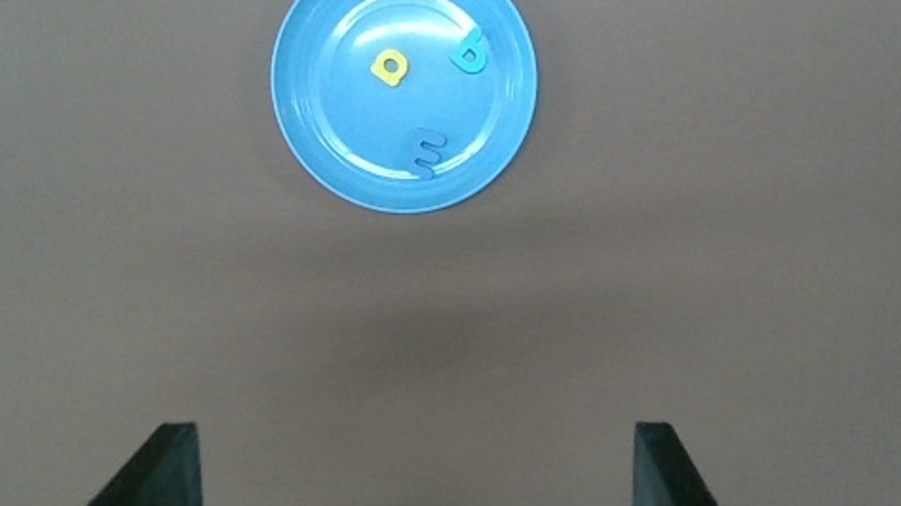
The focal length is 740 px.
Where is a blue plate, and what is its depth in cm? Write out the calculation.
Location: (324, 139)
Endpoints: (270, 80), (536, 80)
Span in pixels = 536 - 270 = 266 px
True span ≈ 19.7 cm
Depth = focal length × true span / span in pixels = 740 × 19.7 / 266 = 54.8 cm
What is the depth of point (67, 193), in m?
0.580
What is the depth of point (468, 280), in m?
0.590
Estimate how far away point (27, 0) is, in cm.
56.2
